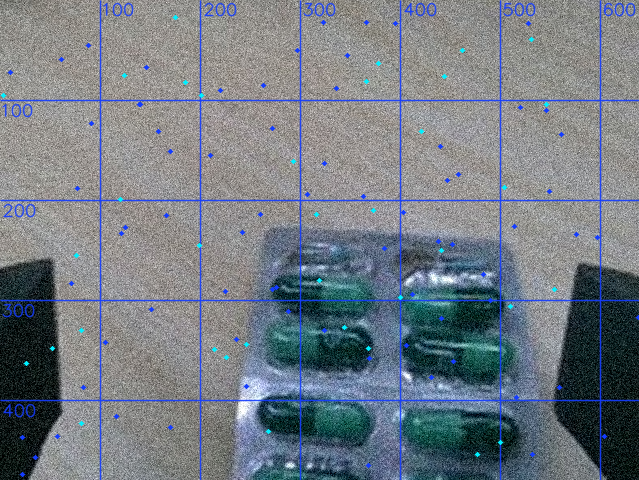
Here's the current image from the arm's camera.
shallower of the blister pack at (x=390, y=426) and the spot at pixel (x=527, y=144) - the blister pack at (x=390, y=426)
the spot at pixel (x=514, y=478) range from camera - 130 millimetres
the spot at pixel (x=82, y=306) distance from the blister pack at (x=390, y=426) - 73 millimetres
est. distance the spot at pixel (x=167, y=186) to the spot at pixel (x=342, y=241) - 46 millimetres
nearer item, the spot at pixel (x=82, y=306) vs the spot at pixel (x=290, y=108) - the spot at pixel (x=82, y=306)
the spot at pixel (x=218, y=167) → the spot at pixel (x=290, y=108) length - 26 millimetres
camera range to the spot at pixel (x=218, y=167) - 177 millimetres
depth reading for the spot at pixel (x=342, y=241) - 161 millimetres
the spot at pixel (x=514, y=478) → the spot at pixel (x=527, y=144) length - 86 millimetres
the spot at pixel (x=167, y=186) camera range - 173 millimetres
